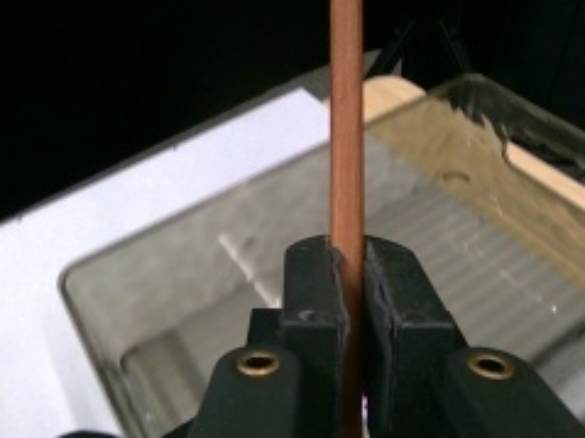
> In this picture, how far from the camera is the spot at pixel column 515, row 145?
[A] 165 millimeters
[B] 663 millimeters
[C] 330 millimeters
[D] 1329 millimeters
C
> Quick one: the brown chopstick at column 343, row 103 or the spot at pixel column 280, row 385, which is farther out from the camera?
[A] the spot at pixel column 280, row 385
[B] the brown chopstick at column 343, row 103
B
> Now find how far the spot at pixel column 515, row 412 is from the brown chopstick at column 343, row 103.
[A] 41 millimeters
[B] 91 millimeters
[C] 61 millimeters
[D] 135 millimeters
C
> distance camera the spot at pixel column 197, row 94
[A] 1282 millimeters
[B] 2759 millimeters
A
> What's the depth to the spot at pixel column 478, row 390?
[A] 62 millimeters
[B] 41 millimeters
A
